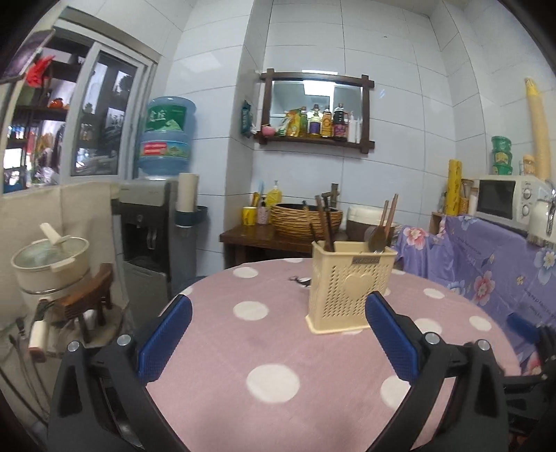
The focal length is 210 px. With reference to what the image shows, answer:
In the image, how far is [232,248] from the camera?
3.578ft

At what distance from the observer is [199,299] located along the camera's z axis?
1.376 ft

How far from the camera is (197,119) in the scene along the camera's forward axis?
96.1 cm

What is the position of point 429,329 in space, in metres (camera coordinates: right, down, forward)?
(0.315, 0.200, 0.327)

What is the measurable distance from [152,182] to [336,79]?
1257 millimetres

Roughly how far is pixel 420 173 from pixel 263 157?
1.079 meters

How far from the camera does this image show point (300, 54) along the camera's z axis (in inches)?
44.39

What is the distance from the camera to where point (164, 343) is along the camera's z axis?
0.073 metres

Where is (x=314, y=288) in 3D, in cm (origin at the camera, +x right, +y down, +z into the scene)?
(6.2, 9.4, 35.3)

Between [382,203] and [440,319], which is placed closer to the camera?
[440,319]

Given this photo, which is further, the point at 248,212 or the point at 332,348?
the point at 248,212

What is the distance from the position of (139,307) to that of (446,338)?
4.208 ft

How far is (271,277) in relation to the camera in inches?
22.35

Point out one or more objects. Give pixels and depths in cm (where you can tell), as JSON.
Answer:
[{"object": "holder", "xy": [349, 284], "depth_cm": 32.3}, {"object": "pot", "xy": [52, 264]}]

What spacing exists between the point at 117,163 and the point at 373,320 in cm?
121.1

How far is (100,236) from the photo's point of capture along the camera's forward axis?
2.430 ft

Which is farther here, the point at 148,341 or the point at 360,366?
the point at 360,366

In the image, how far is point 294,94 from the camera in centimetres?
122.3
